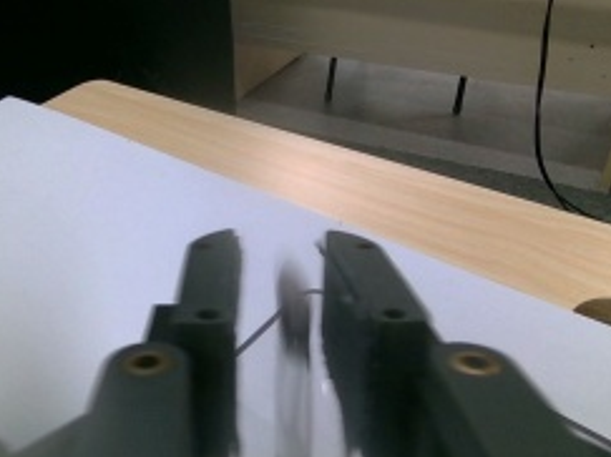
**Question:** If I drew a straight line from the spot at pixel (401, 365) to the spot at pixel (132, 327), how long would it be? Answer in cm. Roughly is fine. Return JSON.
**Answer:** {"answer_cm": 23}

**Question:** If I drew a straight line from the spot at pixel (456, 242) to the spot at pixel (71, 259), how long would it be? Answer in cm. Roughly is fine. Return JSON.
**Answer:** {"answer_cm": 24}

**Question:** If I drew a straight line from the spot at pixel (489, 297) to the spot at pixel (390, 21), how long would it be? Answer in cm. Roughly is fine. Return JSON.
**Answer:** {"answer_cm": 126}

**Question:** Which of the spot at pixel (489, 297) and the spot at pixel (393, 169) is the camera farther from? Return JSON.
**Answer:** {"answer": "spot at pixel (393, 169)"}

